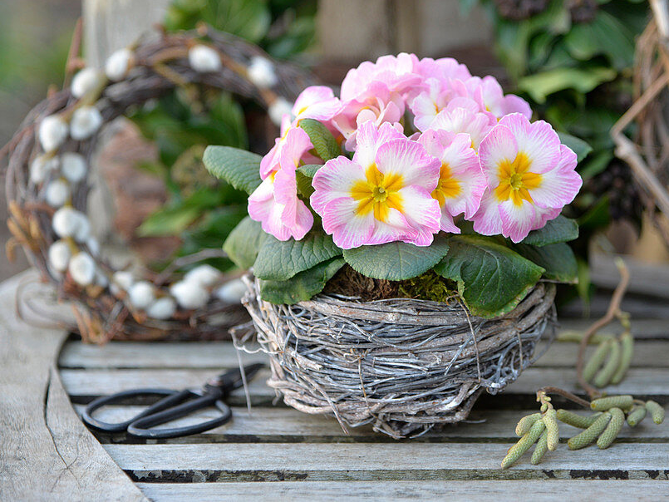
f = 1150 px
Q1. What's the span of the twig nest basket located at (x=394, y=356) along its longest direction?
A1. That's around 12.2 centimetres.

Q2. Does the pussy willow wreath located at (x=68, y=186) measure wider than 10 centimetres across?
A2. Yes

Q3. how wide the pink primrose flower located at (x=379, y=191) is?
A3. Best guess: 4.9 centimetres.

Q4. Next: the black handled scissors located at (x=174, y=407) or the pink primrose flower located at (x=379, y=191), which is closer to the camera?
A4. the pink primrose flower

